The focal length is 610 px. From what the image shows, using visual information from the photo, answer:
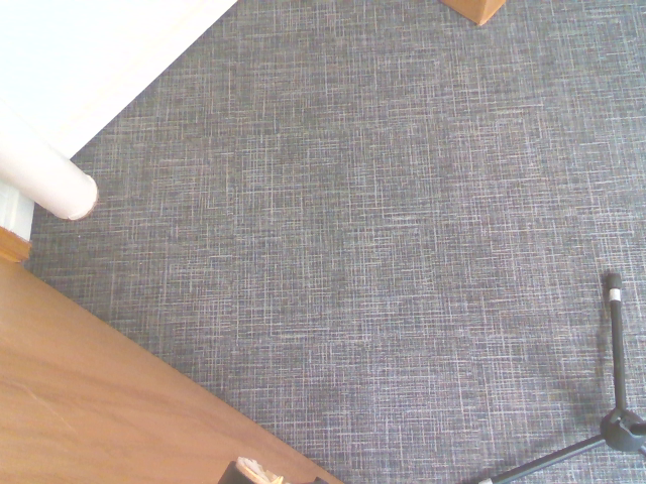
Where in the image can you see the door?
(81, 403)

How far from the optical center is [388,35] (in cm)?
152.2

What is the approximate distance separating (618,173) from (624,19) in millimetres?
415

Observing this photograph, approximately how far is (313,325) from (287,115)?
1.681ft

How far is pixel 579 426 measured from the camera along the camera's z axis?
1206mm

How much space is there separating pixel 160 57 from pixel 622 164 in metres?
1.10

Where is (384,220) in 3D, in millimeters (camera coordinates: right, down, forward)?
(134, -37, 1367)

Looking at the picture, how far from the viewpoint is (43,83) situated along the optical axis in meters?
1.29

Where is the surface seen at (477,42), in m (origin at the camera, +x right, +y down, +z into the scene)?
(0.374, -0.472, 1.500)

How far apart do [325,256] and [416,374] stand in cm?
31.6

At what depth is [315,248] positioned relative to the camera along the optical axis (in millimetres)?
1355

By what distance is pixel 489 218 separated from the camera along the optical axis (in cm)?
135.3

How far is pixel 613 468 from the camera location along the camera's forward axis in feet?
3.87

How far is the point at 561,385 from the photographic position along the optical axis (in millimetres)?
1232

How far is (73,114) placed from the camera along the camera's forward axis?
139.4cm
